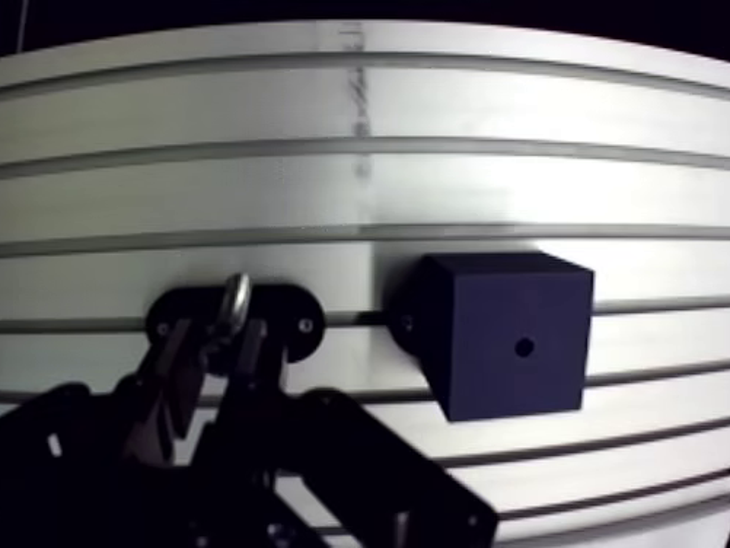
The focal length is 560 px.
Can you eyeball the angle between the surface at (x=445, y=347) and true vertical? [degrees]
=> 8
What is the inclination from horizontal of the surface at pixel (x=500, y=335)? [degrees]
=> 0
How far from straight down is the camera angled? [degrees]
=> 12
